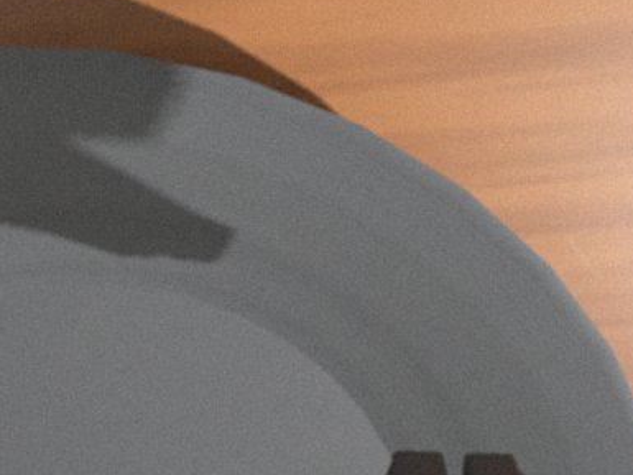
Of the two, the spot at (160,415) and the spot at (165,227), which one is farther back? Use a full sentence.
From the camera's viewpoint, the farther of the spot at (160,415) and the spot at (165,227) is the spot at (160,415).
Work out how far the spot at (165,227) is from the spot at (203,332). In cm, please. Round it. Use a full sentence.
A straight line from the spot at (165,227) to the spot at (203,332) would be 2 cm long.
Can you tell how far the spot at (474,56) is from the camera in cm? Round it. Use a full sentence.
The photo places the spot at (474,56) at a depth of 13 cm.
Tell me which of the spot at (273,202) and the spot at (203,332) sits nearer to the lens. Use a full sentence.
Of the spot at (273,202) and the spot at (203,332), nearest the camera position is the spot at (273,202).
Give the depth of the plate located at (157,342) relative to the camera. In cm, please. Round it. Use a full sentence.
Measured from the camera, the plate located at (157,342) is 14 cm away.
